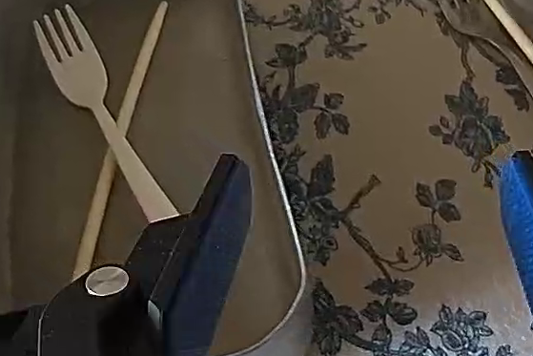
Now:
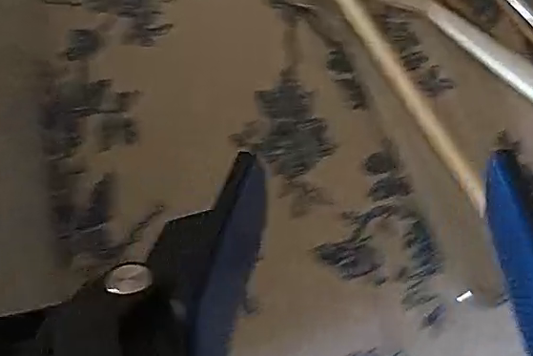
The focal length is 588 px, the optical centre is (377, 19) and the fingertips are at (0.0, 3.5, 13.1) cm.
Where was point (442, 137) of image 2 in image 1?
out of view
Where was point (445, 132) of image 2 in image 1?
out of view
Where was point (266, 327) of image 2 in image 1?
[467, 271]
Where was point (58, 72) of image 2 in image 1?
[268, 76]
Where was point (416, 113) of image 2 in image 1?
out of view
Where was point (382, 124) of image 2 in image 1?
out of view
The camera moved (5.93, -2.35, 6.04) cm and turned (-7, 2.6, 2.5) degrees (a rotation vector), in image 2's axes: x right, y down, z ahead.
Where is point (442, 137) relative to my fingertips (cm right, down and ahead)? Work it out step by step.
Same point in image 1: out of view, so can't triangulate
Depth by eye ~ 18.3 cm
Right of the camera = (x - centre x) * depth / focal length = (442 - 377) * 18.3 / 588 = 2.0 cm
Down from the camera = (y - centre y) * depth / focal length = (137 - 19) * 18.3 / 588 = 3.7 cm
From the fingertips = (right, down, depth) - fingertips = (2.0, 3.7, 18.3) - (0.0, 3.5, 13.1) = (2.0, 0.2, 5.2) cm
If I closed now, would that point be between the fingertips? no
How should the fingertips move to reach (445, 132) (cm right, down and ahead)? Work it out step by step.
Same point in image 1: out of view, so can't triangulate
Depth by eye ~ 18.5 cm
Right of the camera = (x - centre x) * depth / focal length = (445 - 377) * 18.5 / 588 = 2.1 cm
Down from the camera = (y - centre y) * depth / focal length = (132 - 19) * 18.5 / 588 = 3.6 cm
From the fingertips = (right, down, depth) - fingertips = (2.1, 3.6, 18.5) - (0.0, 3.5, 13.1) = (2.1, 0.1, 5.4) cm
If I closed now, would that point be between the fingertips? no
